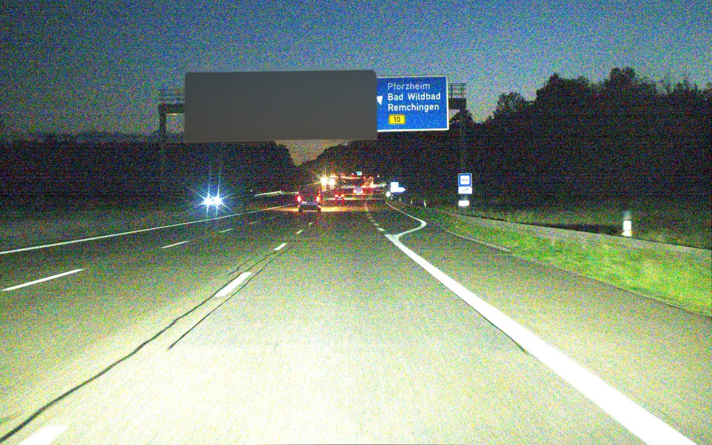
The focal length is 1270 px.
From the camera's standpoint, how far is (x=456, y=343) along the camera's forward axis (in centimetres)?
1294

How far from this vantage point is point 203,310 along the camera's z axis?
53.6ft

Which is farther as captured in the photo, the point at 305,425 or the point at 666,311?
the point at 666,311

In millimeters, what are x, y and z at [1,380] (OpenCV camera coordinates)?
(-2801, 1284, 10115)

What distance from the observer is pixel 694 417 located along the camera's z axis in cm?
878

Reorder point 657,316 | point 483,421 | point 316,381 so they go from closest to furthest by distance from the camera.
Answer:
point 483,421, point 316,381, point 657,316

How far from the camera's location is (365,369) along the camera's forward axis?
35.8 feet

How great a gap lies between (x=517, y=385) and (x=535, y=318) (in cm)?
570

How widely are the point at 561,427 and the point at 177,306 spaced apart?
9.43 metres

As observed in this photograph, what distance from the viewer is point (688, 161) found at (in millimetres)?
51580

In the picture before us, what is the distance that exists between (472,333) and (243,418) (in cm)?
571

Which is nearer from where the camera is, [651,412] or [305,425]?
[305,425]

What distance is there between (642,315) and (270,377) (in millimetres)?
7380

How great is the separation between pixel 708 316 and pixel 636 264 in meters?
6.07

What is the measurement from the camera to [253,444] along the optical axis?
25.0 feet

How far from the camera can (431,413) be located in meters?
8.84

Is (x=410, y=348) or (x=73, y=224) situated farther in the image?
(x=73, y=224)

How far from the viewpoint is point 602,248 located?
2742 cm

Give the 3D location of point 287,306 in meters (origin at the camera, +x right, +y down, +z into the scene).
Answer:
(-0.89, 1.19, 17.12)

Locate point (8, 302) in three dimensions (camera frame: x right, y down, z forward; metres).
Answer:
(-4.71, 1.14, 17.36)

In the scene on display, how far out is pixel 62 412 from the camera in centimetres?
867

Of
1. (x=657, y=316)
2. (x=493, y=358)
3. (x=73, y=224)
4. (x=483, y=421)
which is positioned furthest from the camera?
(x=73, y=224)

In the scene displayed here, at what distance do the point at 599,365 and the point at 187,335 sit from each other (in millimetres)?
4403
